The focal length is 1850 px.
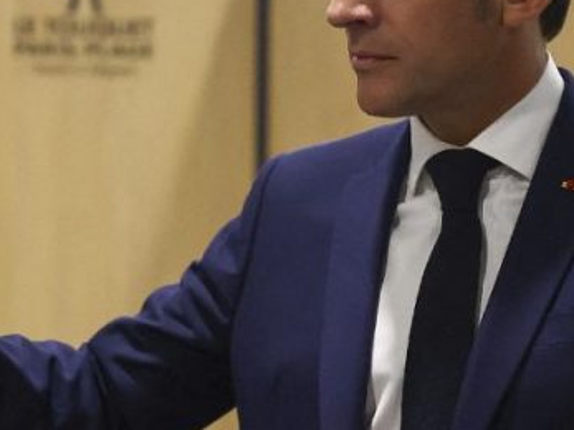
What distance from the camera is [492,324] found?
196 centimetres

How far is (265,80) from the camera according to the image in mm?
4754

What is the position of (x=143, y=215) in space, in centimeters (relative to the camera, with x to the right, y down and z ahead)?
(-37, 0, 472)

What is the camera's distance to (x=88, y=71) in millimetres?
4672

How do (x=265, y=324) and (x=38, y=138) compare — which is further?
(x=38, y=138)

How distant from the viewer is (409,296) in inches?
81.3

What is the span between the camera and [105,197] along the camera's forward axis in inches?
185

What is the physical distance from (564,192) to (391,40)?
25 centimetres

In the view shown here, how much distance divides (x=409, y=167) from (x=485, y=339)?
10.8 inches

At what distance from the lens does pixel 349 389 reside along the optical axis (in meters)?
2.01

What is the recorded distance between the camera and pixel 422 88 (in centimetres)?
205

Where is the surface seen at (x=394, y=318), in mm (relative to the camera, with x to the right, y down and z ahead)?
(117, 113, 2060)

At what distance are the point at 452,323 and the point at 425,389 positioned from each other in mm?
76

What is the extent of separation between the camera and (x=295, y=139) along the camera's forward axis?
4.73m

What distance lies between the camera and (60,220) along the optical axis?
4.68 m

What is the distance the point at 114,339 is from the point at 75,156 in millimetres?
2460

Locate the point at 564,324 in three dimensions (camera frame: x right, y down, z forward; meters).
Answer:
(0.29, 0.11, 1.95)

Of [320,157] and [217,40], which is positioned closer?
[320,157]

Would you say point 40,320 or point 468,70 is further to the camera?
point 40,320

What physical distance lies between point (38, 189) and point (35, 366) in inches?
98.9

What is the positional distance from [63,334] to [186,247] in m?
0.39
